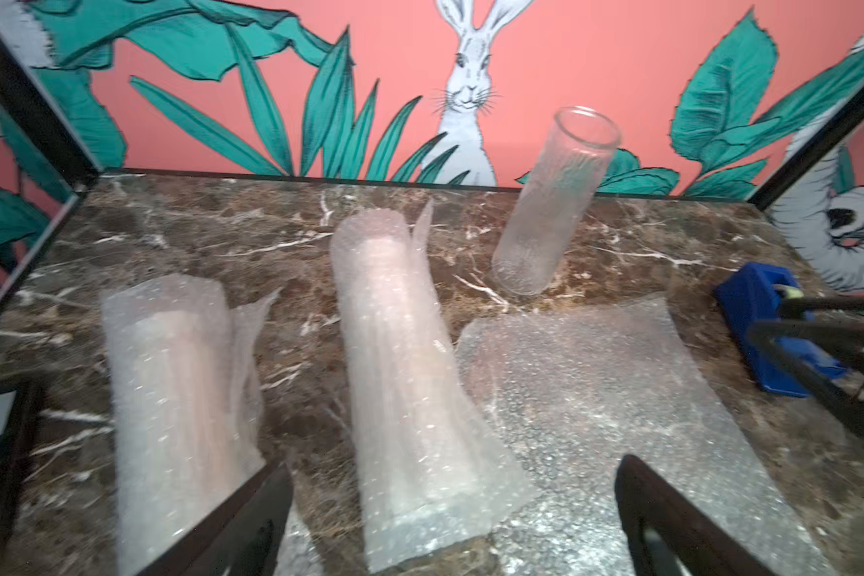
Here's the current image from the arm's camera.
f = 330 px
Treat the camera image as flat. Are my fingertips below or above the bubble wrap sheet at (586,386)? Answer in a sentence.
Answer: The fingertips appear below the bubble wrap sheet at (586,386) in the camera image.
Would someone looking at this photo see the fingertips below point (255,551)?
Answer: No.
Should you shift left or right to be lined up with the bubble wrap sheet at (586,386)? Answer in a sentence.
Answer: With respect to the fingers, the bubble wrap sheet at (586,386) is located on the right.
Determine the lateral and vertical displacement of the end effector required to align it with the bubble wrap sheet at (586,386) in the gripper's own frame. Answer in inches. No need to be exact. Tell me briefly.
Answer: You'd move 6 inches right and 7 inches down.
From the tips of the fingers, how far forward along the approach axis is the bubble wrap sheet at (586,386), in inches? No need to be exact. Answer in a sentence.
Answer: The approach-axis offset between the TCP and the bubble wrap sheet at (586,386) is 9 inches.
